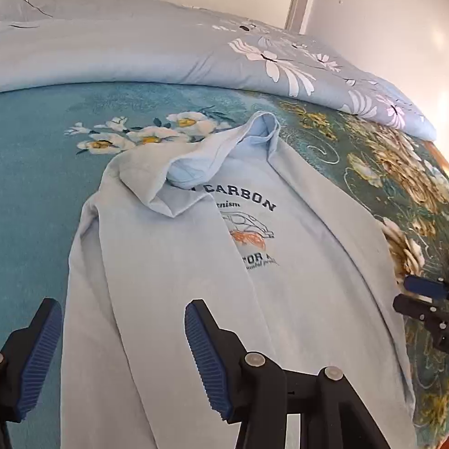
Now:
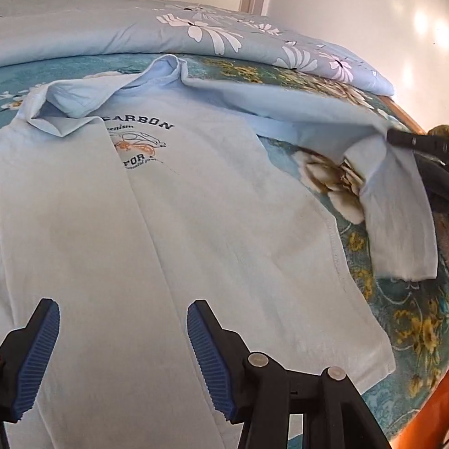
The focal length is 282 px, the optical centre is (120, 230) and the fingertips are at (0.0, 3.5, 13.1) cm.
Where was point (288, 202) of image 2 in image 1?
[372, 313]
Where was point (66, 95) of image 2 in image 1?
[181, 167]
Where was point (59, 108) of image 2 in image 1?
[169, 179]
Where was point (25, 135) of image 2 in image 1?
[129, 210]
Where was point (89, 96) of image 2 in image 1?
[202, 169]
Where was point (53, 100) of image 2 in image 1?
[168, 174]
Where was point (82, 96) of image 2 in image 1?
[196, 169]
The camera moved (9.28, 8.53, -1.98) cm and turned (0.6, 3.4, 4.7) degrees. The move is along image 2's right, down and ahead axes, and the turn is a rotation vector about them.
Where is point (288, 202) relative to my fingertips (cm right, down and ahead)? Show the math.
Match in image 1: (372, 313)
Lens distortion: too large to triangulate
Depth by eye ≈ 23.4 cm
Right of the camera ≈ 16.1 cm
Down from the camera ≈ -2.6 cm
From the fingertips = (right, down, depth) - fingertips = (16.1, -2.6, 23.4) - (0.0, 3.5, 13.1) = (16.1, -6.1, 10.3) cm
Between the fingers? no
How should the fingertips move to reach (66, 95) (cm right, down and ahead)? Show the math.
Match in image 1: (181, 167)
Lens distortion: too large to triangulate
Depth by eye ≈ 28.3 cm
Right of the camera ≈ -6.0 cm
Down from the camera ≈ -15.0 cm
From the fingertips = (right, down, depth) - fingertips = (-6.0, -15.0, 28.3) - (0.0, 3.5, 13.1) = (-6.0, -18.5, 15.2) cm
Between the fingers? no
